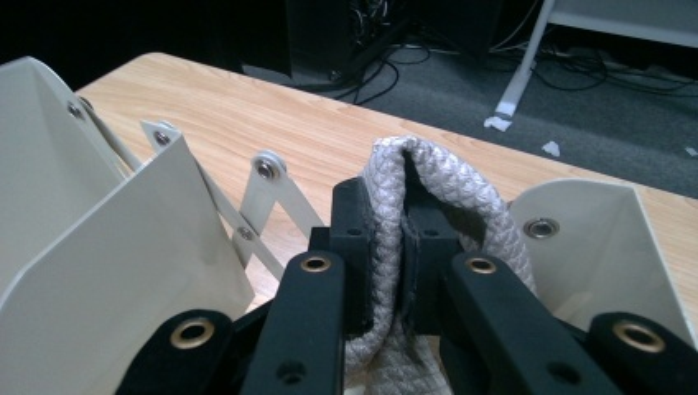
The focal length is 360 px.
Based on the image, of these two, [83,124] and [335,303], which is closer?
[335,303]

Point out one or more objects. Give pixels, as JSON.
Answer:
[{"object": "rope handle", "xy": [448, 193]}]

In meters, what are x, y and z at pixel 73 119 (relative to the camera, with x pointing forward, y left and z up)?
(0.169, 0.131, 0.038)

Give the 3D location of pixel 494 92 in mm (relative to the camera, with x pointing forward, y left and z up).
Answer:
(1480, -612, 440)

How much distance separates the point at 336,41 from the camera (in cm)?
141.2

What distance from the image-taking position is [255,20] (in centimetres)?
128.7

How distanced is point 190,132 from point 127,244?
0.289 meters

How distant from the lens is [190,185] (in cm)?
15.4

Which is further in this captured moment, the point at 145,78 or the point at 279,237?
the point at 145,78

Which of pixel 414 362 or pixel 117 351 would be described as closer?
pixel 414 362

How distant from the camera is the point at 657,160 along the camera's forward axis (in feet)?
3.884

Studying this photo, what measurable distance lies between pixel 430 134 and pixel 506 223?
0.960 feet

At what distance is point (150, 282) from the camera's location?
14.6 centimetres

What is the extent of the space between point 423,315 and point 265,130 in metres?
0.338

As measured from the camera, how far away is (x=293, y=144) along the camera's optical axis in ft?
1.215

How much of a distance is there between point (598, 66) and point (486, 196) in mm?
1915

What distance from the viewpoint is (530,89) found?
4.846 feet

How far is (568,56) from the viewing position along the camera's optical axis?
1.620 m
